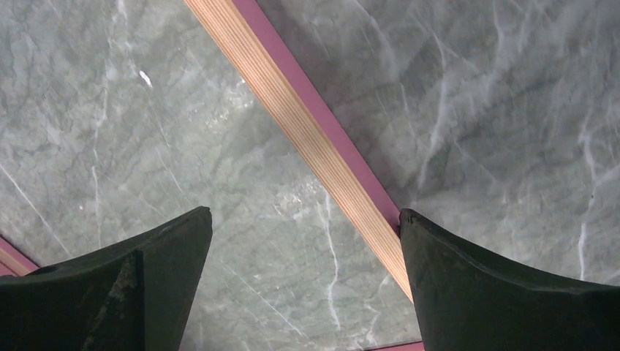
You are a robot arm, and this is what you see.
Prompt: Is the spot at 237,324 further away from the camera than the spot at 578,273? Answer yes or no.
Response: yes

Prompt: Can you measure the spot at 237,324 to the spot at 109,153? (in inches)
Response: Best guess: 6.4 in.

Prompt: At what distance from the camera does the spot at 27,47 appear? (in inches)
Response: 6.5 in.

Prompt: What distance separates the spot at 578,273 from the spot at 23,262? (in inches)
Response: Roughly 16.4 in in a straight line.

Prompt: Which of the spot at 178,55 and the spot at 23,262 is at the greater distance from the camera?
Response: The spot at 23,262 is farther.

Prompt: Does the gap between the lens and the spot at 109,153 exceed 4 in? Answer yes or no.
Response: yes

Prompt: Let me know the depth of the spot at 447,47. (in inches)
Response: I'd say 4.7 in.

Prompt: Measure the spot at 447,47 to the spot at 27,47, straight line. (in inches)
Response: 8.2 in

